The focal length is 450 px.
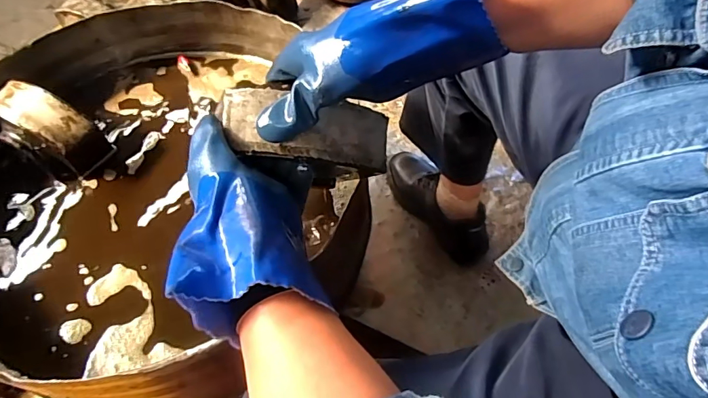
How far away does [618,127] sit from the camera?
263mm

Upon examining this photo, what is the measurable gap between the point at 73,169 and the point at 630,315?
705 mm

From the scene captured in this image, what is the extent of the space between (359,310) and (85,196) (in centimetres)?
48.9

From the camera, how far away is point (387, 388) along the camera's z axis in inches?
10.26

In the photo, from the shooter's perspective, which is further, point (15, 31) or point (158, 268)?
point (15, 31)

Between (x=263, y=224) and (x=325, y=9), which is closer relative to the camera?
(x=263, y=224)

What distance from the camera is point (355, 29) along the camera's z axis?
349 mm

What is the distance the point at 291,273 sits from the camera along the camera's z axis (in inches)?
11.56

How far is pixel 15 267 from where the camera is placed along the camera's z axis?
58.0cm

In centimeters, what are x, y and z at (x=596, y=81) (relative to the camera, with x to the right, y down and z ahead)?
(26.2, -12.8, 49.0)

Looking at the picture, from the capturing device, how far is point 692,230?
0.677ft

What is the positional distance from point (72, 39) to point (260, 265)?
0.67 m

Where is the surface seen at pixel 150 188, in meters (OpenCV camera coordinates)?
(-0.294, -0.016, 0.647)

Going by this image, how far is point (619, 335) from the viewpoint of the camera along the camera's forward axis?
21.0 centimetres

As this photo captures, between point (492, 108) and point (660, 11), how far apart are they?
0.36m

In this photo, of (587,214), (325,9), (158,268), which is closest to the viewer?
(587,214)

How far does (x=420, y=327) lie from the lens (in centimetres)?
82.2

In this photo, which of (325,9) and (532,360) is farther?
(325,9)

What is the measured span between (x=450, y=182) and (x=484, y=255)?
0.20m

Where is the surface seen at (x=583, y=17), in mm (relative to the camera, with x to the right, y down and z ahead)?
(172, -136, 339)

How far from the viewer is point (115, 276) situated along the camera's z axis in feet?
1.86

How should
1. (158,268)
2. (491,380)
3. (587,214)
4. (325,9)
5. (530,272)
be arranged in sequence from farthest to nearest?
(325,9) > (158,268) > (530,272) > (491,380) > (587,214)

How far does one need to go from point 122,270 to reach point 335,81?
39.6cm
